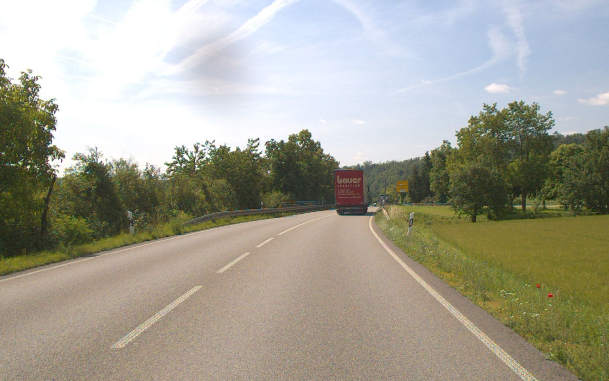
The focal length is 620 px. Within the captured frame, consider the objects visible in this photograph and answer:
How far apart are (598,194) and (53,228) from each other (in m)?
60.6

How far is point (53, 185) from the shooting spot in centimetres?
2119

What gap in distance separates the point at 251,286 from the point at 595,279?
12271mm

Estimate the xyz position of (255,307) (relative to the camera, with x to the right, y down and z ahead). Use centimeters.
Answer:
(-66, 148, 829)

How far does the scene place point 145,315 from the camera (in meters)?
7.79

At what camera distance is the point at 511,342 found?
6.43 m

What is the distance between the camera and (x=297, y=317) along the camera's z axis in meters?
7.68

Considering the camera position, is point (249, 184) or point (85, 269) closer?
point (85, 269)

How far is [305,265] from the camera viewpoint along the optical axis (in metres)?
13.3

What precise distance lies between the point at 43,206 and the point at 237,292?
13783 mm

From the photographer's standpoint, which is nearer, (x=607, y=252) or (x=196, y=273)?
(x=196, y=273)

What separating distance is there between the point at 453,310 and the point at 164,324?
373 cm

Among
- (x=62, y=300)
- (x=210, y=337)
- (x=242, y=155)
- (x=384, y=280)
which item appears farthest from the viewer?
(x=242, y=155)

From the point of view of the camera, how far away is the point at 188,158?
57453 mm

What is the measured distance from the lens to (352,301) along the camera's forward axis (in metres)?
8.72

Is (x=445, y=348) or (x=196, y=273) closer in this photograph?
(x=445, y=348)

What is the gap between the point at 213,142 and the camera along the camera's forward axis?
57229 millimetres

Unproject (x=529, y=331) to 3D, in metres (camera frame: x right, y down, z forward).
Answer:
(2.53, 1.51, 6.88)

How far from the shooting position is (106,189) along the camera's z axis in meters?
27.6

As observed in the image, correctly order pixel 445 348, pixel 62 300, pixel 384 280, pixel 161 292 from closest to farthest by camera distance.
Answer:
pixel 445 348, pixel 62 300, pixel 161 292, pixel 384 280

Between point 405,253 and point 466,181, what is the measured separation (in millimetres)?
54836

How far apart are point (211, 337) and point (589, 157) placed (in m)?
72.1

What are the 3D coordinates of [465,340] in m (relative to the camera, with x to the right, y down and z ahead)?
(1.69, 1.50, 6.45)
